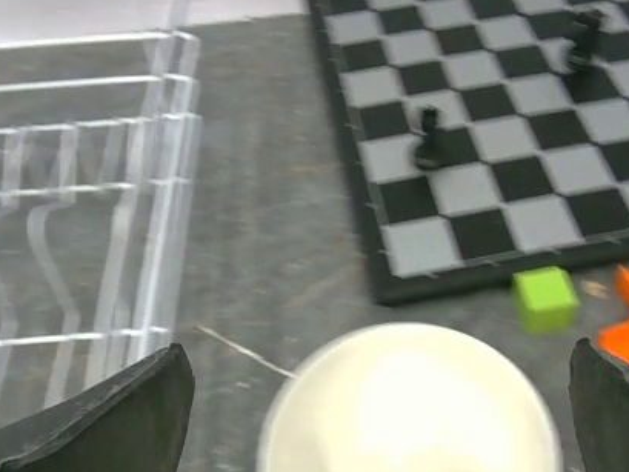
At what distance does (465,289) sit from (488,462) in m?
0.112

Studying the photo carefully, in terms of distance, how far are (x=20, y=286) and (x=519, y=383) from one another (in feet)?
0.986

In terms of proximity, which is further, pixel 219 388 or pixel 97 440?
pixel 219 388

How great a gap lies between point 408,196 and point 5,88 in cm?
33.4

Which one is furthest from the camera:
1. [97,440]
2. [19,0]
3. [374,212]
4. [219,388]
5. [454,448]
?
[19,0]

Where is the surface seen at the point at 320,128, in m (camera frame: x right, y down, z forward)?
(0.006, -0.074, 0.473)

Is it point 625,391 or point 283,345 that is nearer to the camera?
point 625,391

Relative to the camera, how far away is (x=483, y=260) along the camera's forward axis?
1.178 ft

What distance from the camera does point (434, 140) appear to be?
1.310 feet

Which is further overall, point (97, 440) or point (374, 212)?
point (374, 212)

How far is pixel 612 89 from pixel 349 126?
0.178 m

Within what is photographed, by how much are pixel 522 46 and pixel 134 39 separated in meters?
0.296

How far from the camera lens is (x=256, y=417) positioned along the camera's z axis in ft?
1.117

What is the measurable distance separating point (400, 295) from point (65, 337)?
190 millimetres

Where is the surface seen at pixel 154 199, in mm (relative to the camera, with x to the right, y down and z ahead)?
(-102, -23, 449)

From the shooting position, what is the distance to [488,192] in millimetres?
389

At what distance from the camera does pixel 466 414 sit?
28.0 cm

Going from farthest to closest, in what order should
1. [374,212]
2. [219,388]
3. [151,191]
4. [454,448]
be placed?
[151,191] → [374,212] → [219,388] → [454,448]

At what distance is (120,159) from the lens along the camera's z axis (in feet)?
1.560

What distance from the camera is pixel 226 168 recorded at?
45.8cm

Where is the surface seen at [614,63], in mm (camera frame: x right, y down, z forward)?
(208, -120, 449)

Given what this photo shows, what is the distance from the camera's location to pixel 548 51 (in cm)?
46.5

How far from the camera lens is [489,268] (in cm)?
35.6
